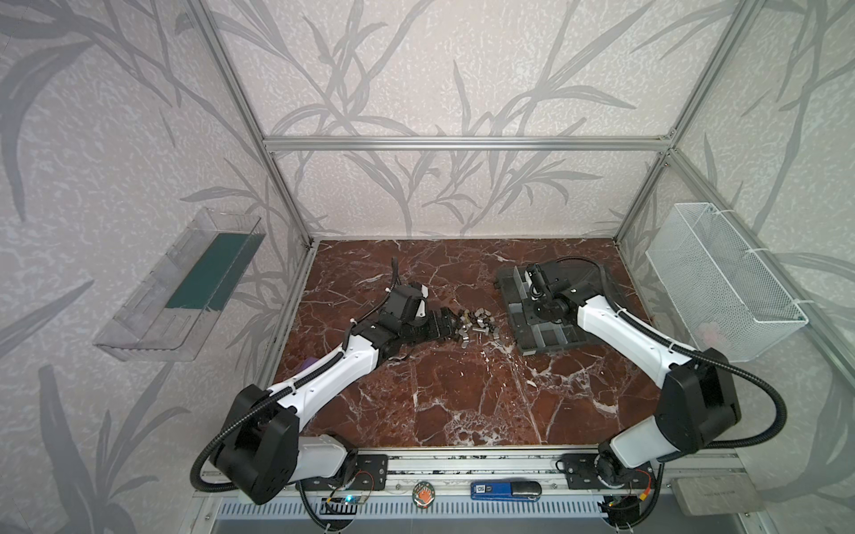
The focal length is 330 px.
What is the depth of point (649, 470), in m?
0.748
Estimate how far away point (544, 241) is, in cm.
124.6
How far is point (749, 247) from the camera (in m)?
0.710
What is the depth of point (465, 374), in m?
0.908
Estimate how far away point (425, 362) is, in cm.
93.2
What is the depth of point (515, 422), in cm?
82.7
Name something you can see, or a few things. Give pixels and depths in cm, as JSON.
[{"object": "grey compartment organizer box", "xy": [533, 333], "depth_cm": 98.4}, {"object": "pile of screws and nuts", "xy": [480, 322], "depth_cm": 100.1}, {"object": "blue black usb device", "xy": [497, 491], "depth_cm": 69.3}, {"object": "white wire mesh basket", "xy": [732, 301], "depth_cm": 64.3}, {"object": "grey rectangular pad", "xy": [716, 495], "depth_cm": 69.8}, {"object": "small green circuit board", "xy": [351, 499], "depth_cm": 72.0}]
